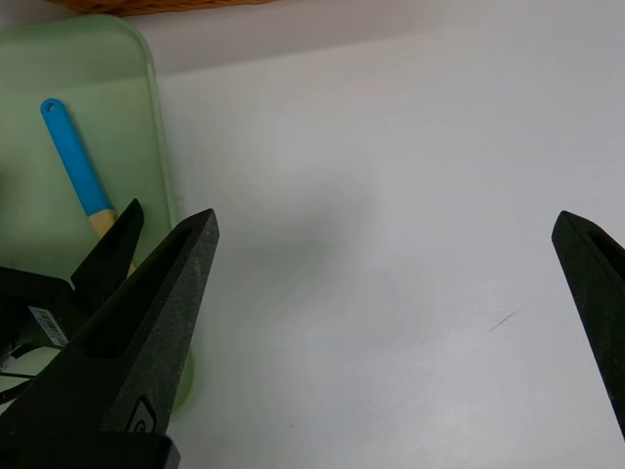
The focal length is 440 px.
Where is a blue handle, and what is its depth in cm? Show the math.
Pixel: (55, 116)
Edge pixels: (47, 99), (99, 211)
Size in the image = √((99 − 47)² + (211 − 99)²) = 123 px
Physical size ≈ 7.9 cm
Depth = focal length × physical size ÷ size in the image = 440 × 7.9 ÷ 123 = 28.3 cm
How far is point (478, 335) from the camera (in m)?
0.289
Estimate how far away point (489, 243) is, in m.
0.297
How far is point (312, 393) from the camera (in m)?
0.280
